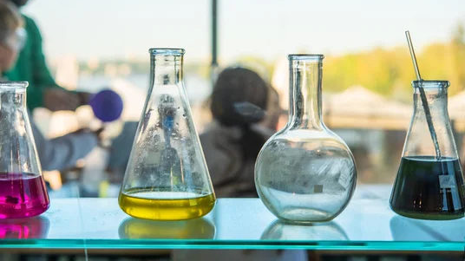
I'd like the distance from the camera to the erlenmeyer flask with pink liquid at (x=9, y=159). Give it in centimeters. Approximately 97cm.
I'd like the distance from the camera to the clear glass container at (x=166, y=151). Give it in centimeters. Approximately 97cm.
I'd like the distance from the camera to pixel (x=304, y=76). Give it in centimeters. Approximately 96cm.
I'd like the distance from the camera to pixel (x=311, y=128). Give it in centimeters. Approximately 97cm.
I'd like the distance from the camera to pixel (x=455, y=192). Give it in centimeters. Approximately 95cm.
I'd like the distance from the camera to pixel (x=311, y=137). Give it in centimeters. Approximately 96cm.
